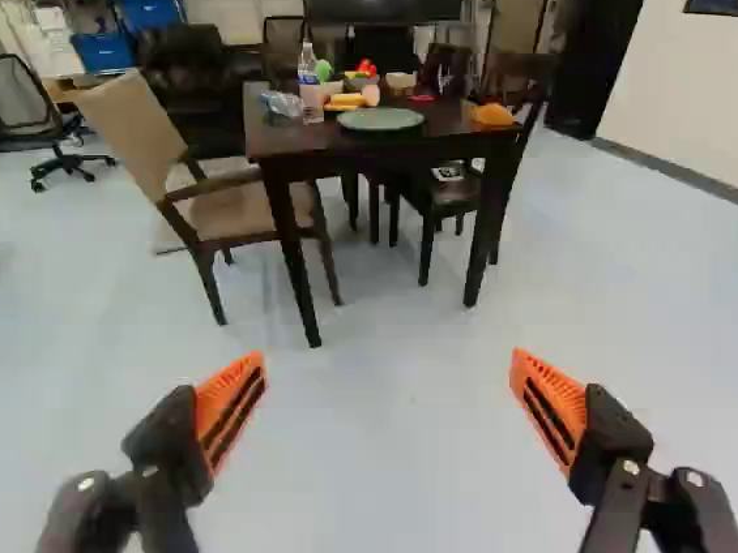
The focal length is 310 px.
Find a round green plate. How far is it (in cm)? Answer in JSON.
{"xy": [363, 123], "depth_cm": 85.7}
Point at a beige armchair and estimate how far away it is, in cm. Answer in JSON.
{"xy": [229, 214], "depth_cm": 109.7}
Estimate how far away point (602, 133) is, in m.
3.009
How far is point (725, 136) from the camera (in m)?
2.205
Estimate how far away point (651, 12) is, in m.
2.408
